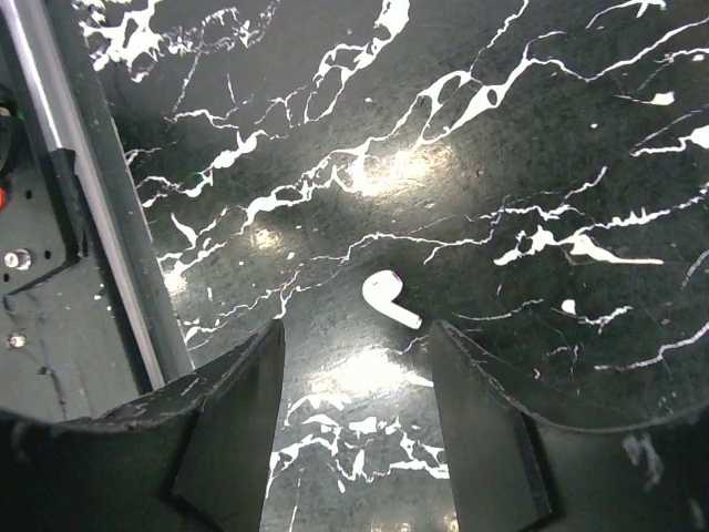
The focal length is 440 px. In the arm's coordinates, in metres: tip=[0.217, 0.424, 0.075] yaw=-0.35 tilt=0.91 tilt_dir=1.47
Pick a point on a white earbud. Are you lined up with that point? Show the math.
White earbud: at (382, 287)
Going straight down, the gripper lands at: (393, 312)
Offset right in the picture ≈ -0.004 m
Offset up in the picture ≈ 0.012 m
Picture right, in the arm's axes = (cos(yaw), sin(yaw)) = (cos(-0.35), sin(-0.35)) = (0.939, -0.343)
Picture up, in the arm's axes = (-sin(yaw), cos(yaw)) = (0.343, 0.939)
Move = offset right × picture right + offset up × picture up = -0.004 × (0.939, -0.343) + 0.012 × (0.343, 0.939) = (0.000, 0.013) m
Goal = tip + move = (0.217, 0.424) + (0.000, 0.013) = (0.217, 0.437) m
Length of the move = √(0.000² + 0.013²) = 0.013 m
Lined up (within 0.02 m)? 0.013 < 0.02, so yes
